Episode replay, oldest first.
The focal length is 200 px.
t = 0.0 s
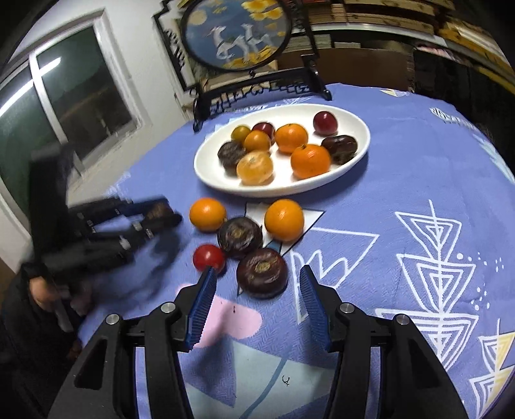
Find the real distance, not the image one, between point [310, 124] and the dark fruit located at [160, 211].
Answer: roughly 28.4 cm
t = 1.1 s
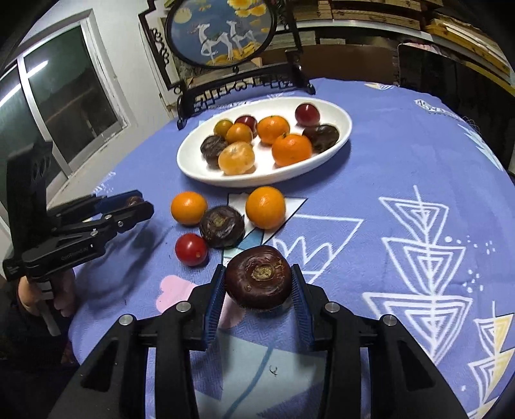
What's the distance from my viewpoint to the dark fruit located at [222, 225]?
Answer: roughly 17.1 cm
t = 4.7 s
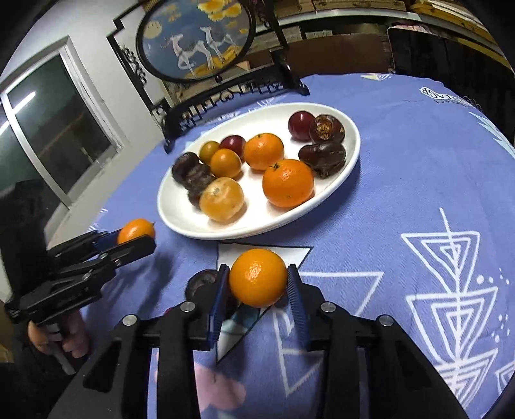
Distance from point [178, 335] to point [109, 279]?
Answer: roughly 9.9 cm
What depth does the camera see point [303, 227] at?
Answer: roughly 17.0 cm
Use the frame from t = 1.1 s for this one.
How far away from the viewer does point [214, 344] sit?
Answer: roughly 11.9 cm
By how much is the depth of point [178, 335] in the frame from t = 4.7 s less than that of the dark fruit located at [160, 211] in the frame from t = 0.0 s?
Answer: 13.4 cm
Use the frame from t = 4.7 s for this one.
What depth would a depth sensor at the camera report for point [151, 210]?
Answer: roughly 28.8 cm
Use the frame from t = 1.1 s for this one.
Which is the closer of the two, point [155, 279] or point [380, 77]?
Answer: point [155, 279]
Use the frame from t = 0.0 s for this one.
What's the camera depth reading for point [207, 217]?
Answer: roughly 19.8 cm
